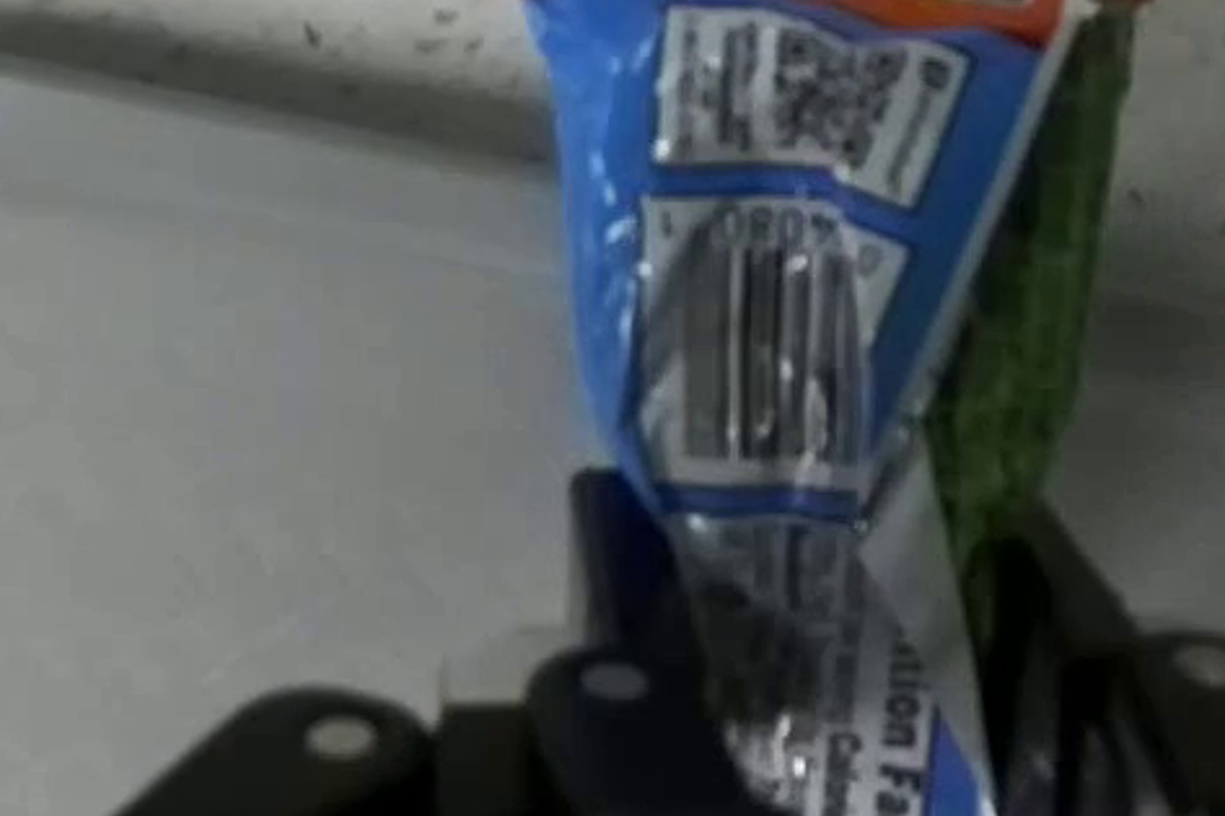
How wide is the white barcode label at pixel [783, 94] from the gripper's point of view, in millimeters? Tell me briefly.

The white barcode label at pixel [783, 94] is roughly 11 mm across.

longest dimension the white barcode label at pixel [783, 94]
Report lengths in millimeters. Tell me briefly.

Judging from the image, the white barcode label at pixel [783, 94] is about 22 mm long.

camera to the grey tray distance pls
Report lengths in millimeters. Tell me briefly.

Seen from the camera, the grey tray lies at a depth of 237 mm.

